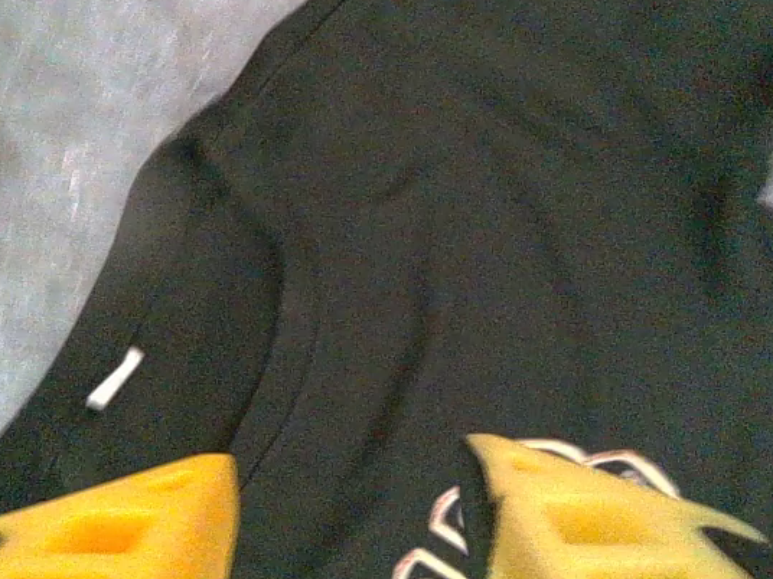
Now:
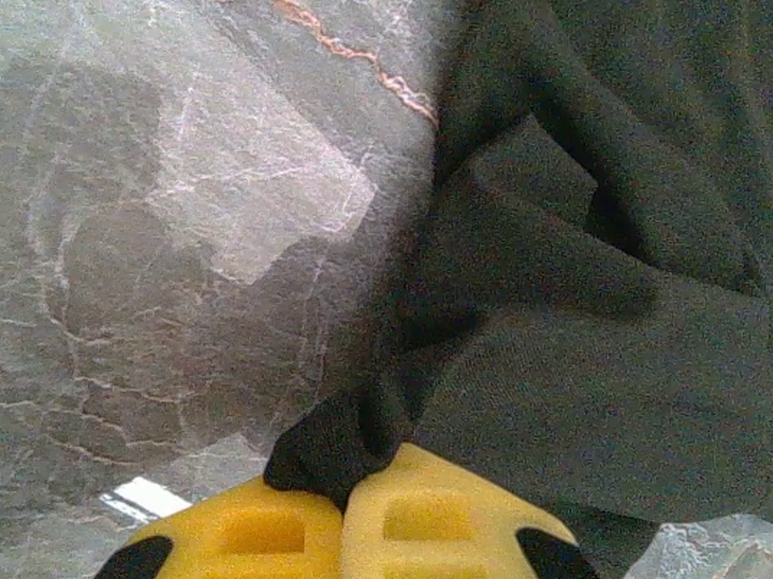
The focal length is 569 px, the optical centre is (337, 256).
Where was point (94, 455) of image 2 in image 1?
out of view
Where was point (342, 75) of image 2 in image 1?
out of view
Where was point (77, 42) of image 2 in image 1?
out of view
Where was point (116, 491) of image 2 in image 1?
out of view
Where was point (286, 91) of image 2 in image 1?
out of view
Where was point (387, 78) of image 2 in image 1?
out of view
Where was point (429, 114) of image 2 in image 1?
out of view
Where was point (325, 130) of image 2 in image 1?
out of view
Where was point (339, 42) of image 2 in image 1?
out of view
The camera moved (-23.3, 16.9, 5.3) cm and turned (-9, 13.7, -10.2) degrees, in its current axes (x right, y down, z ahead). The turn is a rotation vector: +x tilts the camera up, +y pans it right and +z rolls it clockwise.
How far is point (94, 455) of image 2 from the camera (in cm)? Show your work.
Same point in image 1: out of view, so can't triangulate
Depth by eye ≈ 9.6 cm
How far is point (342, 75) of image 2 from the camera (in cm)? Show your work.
Same point in image 1: out of view, so can't triangulate
Depth by eye ≈ 10.3 cm
